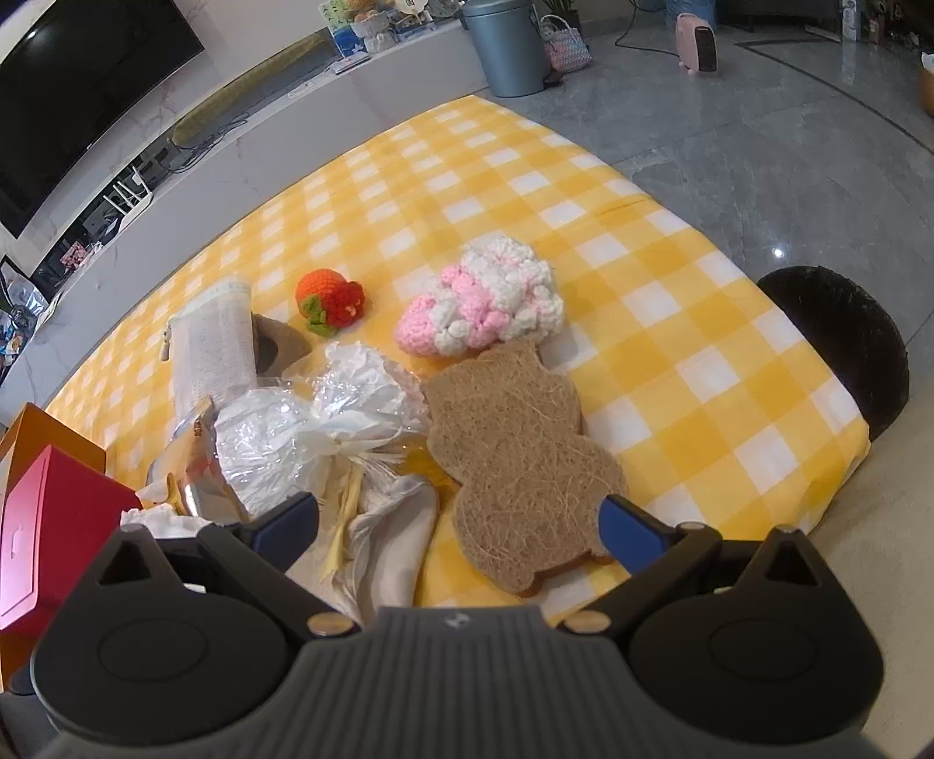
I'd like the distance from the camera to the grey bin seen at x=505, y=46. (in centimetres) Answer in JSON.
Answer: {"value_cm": 112.7}
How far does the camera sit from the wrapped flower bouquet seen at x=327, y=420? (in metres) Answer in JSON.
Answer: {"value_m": 0.210}
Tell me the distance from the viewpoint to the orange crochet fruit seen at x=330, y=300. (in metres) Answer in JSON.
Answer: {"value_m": 0.296}
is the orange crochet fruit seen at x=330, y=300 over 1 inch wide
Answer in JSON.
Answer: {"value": true}
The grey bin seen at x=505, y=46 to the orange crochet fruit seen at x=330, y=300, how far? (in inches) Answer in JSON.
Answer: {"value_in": 55.4}
